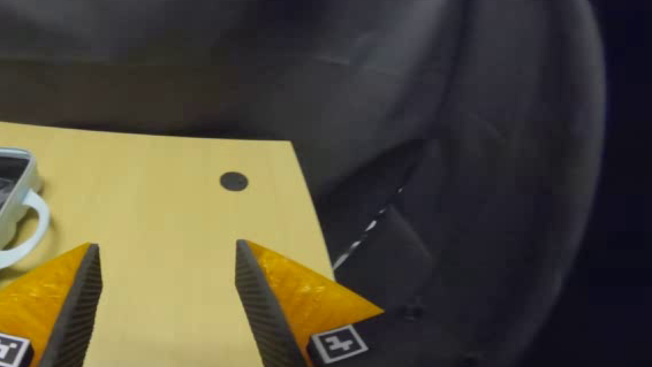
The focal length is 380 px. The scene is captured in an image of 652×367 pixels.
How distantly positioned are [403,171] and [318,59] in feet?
1.438

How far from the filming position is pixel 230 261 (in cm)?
49.7

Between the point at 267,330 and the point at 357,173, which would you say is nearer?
the point at 267,330

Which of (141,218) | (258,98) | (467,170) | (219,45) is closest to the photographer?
(141,218)

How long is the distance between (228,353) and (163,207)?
295 millimetres

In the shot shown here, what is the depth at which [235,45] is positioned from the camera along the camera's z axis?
599 mm

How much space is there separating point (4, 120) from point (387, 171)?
0.977 metres

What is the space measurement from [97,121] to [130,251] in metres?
0.394

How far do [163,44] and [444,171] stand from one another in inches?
29.16

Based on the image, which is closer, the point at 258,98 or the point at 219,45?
the point at 219,45

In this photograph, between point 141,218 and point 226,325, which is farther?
point 141,218

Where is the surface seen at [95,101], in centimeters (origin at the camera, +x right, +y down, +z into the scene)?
(-46.8, -18.1, 61.6)

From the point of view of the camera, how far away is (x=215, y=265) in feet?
1.593

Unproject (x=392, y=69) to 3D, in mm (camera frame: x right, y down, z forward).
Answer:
(152, -251, 726)

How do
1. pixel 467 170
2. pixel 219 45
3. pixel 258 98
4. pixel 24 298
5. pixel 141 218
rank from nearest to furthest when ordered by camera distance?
pixel 24 298 < pixel 141 218 < pixel 219 45 < pixel 258 98 < pixel 467 170

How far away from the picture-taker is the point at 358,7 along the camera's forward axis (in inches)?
24.39

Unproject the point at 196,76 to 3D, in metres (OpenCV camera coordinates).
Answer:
(-0.240, -0.229, 0.625)

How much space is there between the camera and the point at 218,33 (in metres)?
0.573

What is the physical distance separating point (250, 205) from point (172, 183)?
0.145 meters

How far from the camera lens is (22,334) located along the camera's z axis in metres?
0.069

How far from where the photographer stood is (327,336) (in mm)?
93

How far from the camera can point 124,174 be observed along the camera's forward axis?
0.576 meters

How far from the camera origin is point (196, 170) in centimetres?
63.7
